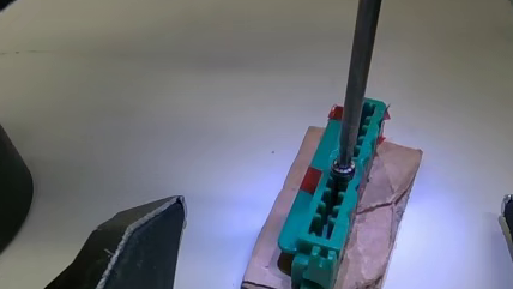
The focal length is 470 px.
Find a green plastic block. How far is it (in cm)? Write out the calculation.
Position in the image: (318, 222)
Opposite edges: (302, 188), (356, 205)
Span in the image = √((356 − 302)² + (205 − 188)²) = 57 px
Real span ≈ 1.1 cm
Distance from the camera = focal length × real span / span in the image = 470 × 1.1 / 57 = 9.1 cm
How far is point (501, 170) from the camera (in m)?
0.115
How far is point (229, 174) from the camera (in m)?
0.115
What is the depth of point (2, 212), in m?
0.099
